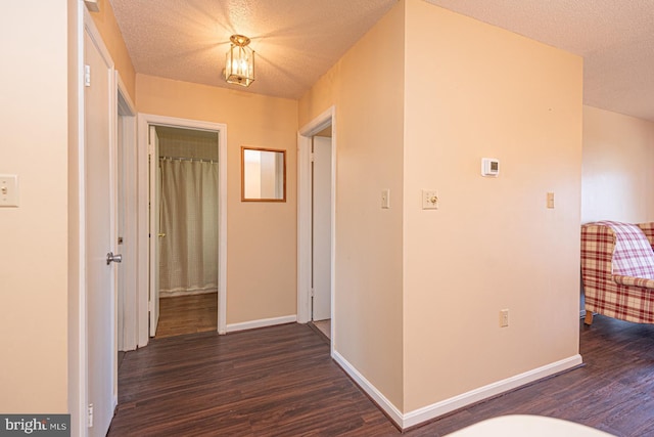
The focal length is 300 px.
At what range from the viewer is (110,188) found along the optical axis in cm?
174

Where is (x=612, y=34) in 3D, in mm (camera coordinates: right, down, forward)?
(1910, -1230, 2033)

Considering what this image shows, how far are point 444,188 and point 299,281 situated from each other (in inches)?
76.5

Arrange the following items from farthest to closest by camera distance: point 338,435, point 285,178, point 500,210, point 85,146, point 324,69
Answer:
point 285,178 > point 324,69 > point 500,210 > point 338,435 > point 85,146

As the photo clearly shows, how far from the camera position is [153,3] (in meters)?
1.74

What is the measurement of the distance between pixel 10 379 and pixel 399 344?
5.45 feet

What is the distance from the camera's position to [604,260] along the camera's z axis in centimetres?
291

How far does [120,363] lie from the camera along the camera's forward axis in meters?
2.36

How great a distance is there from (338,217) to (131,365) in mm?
1974

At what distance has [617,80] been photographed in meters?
2.80

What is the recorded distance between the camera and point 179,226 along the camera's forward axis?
14.1 ft

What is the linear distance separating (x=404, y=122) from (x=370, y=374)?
1594mm

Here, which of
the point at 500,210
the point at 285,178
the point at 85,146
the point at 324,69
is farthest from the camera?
the point at 285,178

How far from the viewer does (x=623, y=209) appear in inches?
148

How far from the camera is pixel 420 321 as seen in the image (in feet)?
5.76

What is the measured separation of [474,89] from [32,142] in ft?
7.18

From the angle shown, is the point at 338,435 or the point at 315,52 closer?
the point at 338,435

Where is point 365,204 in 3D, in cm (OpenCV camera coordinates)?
(26, -10, 207)

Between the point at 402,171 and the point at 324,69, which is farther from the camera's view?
the point at 324,69

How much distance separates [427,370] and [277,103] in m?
2.75

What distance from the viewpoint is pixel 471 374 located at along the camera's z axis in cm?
192

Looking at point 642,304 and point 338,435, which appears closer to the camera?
point 338,435

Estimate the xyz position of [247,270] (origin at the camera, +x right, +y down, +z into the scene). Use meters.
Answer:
(-0.80, 0.53, 3.09)
